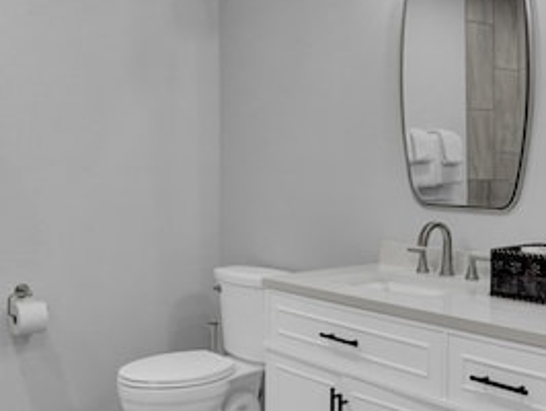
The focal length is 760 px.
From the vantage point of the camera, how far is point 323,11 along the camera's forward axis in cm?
316

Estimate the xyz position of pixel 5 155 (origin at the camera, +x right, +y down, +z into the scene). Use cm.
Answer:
(-111, -21, 314)

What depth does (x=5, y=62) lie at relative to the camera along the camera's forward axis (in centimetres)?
311

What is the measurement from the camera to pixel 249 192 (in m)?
3.63

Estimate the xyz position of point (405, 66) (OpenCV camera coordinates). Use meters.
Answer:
(0.49, -0.52, 2.82)

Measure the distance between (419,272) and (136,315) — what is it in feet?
4.75

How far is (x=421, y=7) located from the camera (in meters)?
2.73

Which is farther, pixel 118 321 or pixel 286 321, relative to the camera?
pixel 118 321

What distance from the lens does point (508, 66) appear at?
2455 mm

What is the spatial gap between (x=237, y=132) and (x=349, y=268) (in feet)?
3.58

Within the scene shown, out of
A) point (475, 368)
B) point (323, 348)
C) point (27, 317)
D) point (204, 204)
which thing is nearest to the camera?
point (475, 368)

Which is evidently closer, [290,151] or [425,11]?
[425,11]

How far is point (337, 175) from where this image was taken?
10.3 feet

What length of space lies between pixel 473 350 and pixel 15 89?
2153 millimetres

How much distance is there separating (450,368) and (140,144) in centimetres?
199

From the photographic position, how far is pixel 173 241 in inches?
145

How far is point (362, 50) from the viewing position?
9.84ft

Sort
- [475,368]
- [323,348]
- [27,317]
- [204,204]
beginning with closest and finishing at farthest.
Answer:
[475,368] → [323,348] → [27,317] → [204,204]

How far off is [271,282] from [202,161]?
131 cm

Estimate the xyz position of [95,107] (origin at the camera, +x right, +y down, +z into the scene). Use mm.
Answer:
(-795, -440, 3382)

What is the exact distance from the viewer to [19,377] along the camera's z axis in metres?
3.24

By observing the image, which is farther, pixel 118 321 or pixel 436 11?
pixel 118 321

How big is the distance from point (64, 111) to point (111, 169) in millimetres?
339
